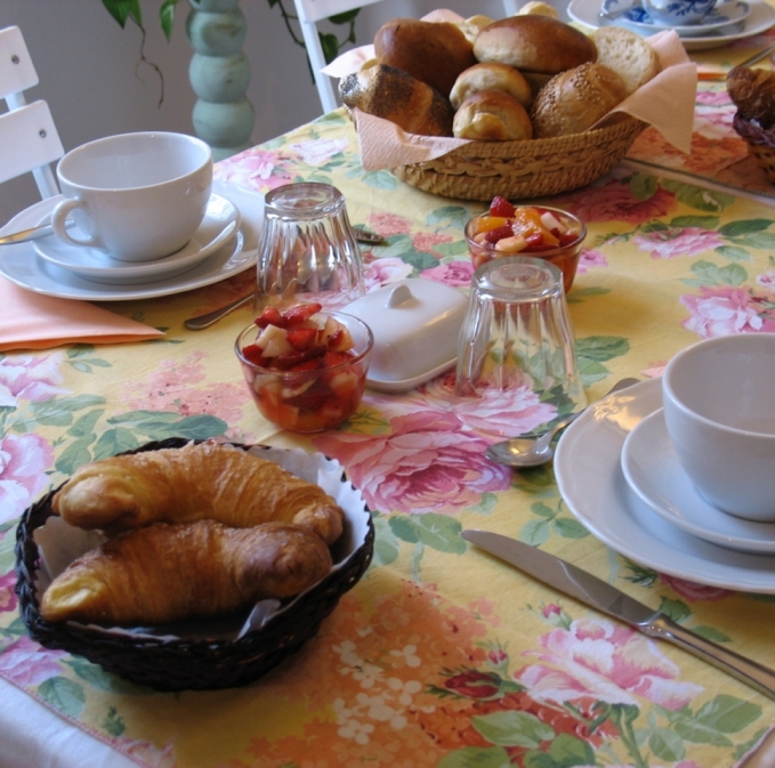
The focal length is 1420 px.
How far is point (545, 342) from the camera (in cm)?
99.7
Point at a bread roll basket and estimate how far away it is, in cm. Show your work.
Position in the image: (208, 637)
Edge pixels: (33, 637), (365, 568)
Apparent size = sqrt((365 - 33)^2 + (637 - 568)^2) = 339 px
Actual size ≈ 17.6 cm
Distance from the camera = focal length * actual size / apparent size = 1420 * 17.6 / 339 = 73.7 cm
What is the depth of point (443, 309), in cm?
105.1
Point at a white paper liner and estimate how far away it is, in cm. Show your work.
Position in the image: (226, 627)
Edge pixels: (39, 592), (368, 512)
Apparent size = sqrt((368 - 39)^2 + (592 - 512)^2) = 339 px
Actual size ≈ 18.9 cm
Distance from the camera = focal length * actual size / apparent size = 1420 * 18.9 / 339 = 79.2 cm
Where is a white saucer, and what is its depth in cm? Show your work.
Position in the image: (148, 269)
Edge pixels: (41, 258), (237, 228)
Apparent size = sqrt((237 - 41)^2 + (258 - 228)^2) = 198 px
Actual size ≈ 16.7 cm
Distance from the camera = focal length * actual size / apparent size = 1420 * 16.7 / 198 = 119.8 cm
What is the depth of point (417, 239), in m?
1.270
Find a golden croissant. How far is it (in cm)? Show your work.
Position in the image: (193, 491)
Edge pixels: (61, 488), (334, 502)
Apparent size = sqrt((334 - 61)^2 + (502 - 488)^2) = 273 px
Actual size ≈ 15.4 cm
Distance from the camera = focal length * actual size / apparent size = 1420 * 15.4 / 273 = 80.1 cm
